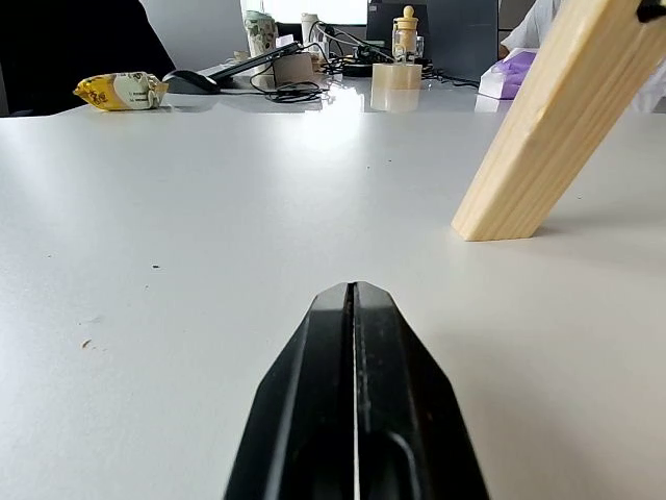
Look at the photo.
Input: Say which is nearer to the lens: the spot at (184, 439) or the spot at (577, 72).
Output: the spot at (184, 439)
Input: Tell which is farther away: the spot at (572, 244) or the spot at (515, 126).
Output: the spot at (572, 244)
Input: distance camera the spot at (49, 413)
I need it in mm.
Output: around 107 millimetres
Input: Checking: how far is the spot at (500, 99) from the spot at (184, 439), in mm?
Output: around 712 millimetres
Input: How far would I have to move to get from the spot at (631, 81) to the spot at (572, 244) in a straight line, in mm?
Output: around 90 millimetres
Input: distance from the spot at (577, 72) to the spot at (49, 413), in mm?
Output: around 245 millimetres
